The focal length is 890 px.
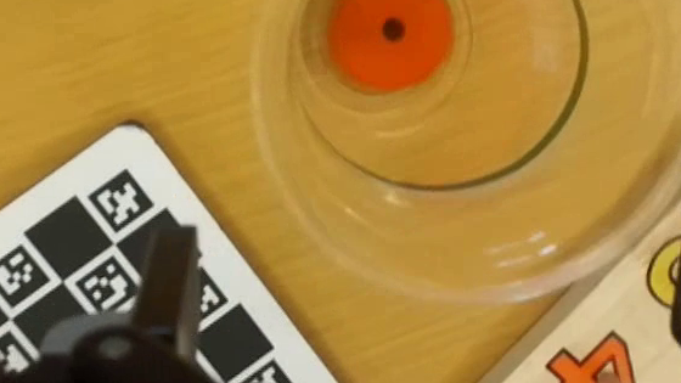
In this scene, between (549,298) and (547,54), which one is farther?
(549,298)

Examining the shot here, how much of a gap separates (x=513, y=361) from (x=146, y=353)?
21.5cm

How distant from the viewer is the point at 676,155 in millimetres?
308

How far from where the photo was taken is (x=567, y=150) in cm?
30.2

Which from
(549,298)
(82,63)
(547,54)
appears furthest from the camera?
(549,298)

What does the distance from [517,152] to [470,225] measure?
0.029 metres

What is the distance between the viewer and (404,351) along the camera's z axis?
310mm

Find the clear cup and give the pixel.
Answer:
(634,22)

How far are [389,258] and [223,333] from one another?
6.0cm

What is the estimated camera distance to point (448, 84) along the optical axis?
0.289 m

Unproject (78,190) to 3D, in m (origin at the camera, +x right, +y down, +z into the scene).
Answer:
(-0.081, 0.000, 0.270)

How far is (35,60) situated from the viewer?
0.873 ft

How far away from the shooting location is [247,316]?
0.290m

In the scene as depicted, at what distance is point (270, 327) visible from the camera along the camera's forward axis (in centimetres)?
29.2

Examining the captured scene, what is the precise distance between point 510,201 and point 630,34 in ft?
0.218

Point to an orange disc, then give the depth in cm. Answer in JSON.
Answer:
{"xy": [392, 60], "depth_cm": 28.0}

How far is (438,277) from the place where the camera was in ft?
1.003

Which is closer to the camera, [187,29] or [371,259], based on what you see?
[187,29]

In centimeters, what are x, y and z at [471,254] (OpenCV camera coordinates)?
(4.3, 2.1, 30.5)
